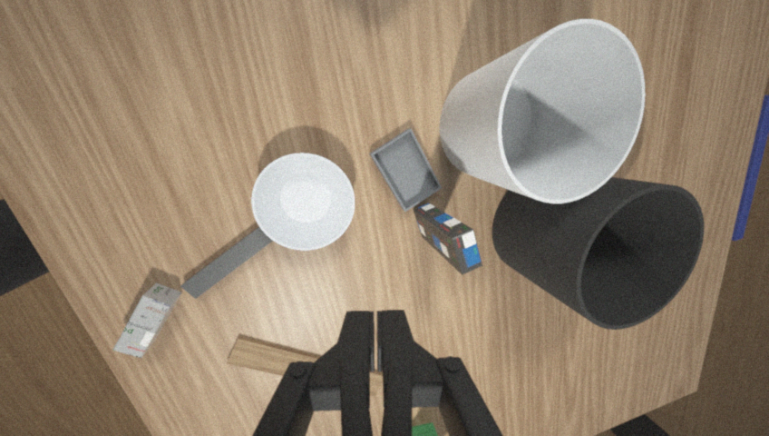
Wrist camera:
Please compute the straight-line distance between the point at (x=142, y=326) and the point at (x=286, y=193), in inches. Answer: 6.3 in.
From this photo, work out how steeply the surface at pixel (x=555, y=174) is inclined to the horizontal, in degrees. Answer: 87 deg.
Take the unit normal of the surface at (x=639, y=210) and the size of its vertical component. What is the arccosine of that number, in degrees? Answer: 90 deg.
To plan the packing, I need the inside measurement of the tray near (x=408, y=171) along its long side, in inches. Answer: 2.4 in.
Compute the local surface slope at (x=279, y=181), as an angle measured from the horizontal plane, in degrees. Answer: 47 deg.
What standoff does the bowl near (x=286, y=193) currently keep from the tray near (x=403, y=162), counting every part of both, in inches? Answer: 1.3 in.
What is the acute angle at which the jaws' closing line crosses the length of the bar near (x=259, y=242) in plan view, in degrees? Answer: 35 deg.
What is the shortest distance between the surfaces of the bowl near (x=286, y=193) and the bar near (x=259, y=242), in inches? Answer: 0.6 in.
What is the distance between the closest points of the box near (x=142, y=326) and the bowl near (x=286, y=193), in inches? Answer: 3.9 in.
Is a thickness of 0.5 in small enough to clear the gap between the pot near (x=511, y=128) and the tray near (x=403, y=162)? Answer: Yep.
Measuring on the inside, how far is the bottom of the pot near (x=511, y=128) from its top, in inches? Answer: 3.9 in.
